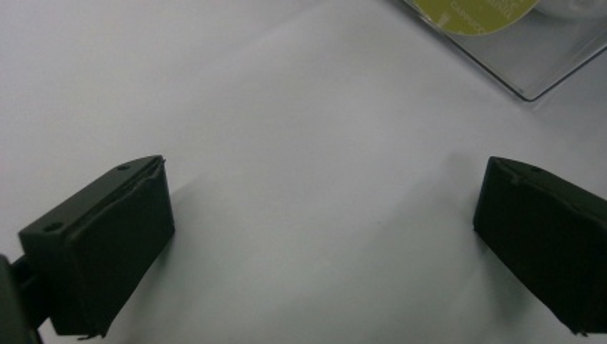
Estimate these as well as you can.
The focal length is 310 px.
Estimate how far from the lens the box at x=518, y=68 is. 11.9 centimetres
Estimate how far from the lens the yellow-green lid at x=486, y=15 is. 10.2 centimetres
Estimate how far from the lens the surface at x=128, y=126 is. 10.8 centimetres
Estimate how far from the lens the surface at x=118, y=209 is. 6.3 centimetres
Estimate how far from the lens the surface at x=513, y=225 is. 7.4 centimetres
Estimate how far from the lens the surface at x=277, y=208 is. 9.7 centimetres
